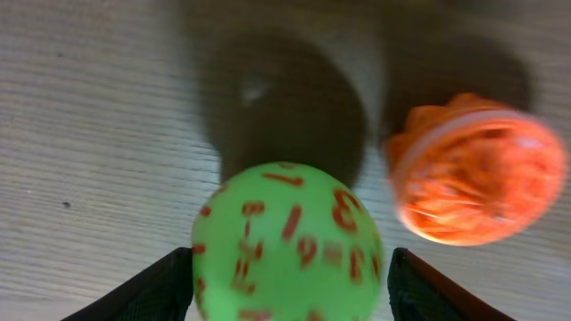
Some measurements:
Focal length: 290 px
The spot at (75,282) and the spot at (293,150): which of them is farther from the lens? The spot at (75,282).
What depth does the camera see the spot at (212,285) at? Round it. 8 cm.
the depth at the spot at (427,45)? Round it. 9 cm.
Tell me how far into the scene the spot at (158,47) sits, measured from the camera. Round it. 10 cm.
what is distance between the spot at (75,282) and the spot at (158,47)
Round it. 15 cm.
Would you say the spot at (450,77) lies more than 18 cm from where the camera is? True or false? False.
